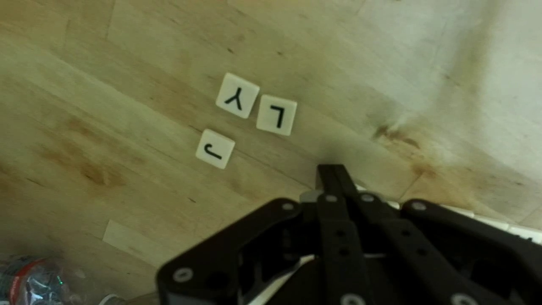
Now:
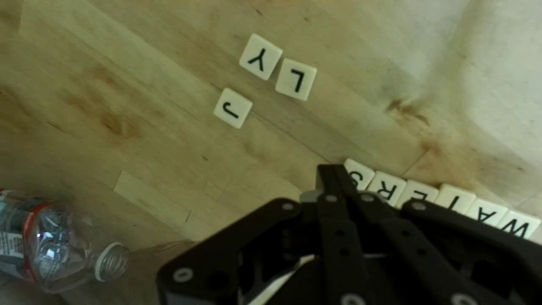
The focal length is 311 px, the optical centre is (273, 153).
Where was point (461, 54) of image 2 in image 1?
[444, 74]
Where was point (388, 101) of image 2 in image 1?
[375, 127]
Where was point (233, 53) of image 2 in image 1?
[209, 94]
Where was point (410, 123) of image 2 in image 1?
[400, 148]
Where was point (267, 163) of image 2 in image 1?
[257, 200]
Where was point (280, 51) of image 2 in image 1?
[257, 88]
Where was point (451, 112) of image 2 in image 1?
[441, 134]
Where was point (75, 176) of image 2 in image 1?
[61, 229]
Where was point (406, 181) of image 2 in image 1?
hidden
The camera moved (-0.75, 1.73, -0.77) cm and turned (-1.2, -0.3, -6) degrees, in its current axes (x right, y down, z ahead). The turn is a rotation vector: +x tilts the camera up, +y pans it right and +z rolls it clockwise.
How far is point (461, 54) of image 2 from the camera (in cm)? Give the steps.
Same point in image 1: (444, 74)
Lens distortion: small
With the camera's turn undone = (444, 74) rotated by (1.2, 0.3, 6) degrees = (455, 85)
Shift in y = 85 - 54 = 31 px
Pixels from centre = 85 - 153 = -68 px
Depth = (focal length · move down - pixels from centre · move ahead) / shift = (311 · 1.73 - (-68) · (-0.77)) / 31 = (538.03 - 52.36) / 31 = 485.67 / 31 = 15.7 cm
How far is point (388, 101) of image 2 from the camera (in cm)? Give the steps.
Same point in image 1: (375, 127)
Lens distortion: small
With the camera's turn undone = (375, 127) rotated by (1.2, 0.3, 6) degrees = (379, 131)
Shift in y = 131 - 101 = 30 px
Pixels from centre = 131 - 153 = -22 px
Depth = (focal length · move down - pixels from centre · move ahead) / shift = (311 · 1.73 - (-22) · (-0.77)) / 30 = (538.03 - 16.94) / 30 = 521.09 / 30 = 17.4 cm
